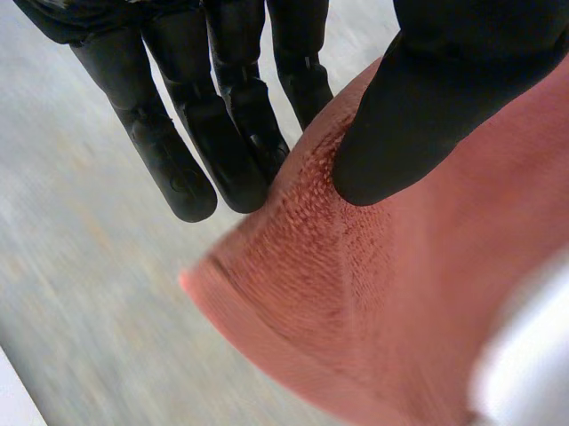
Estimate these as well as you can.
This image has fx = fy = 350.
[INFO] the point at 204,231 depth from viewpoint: 62.7 cm
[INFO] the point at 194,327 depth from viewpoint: 58.9 cm
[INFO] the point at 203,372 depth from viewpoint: 57.3 cm
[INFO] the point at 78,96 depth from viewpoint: 67.4 cm
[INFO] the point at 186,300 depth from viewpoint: 59.9 cm
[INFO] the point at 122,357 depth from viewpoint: 57.6 cm
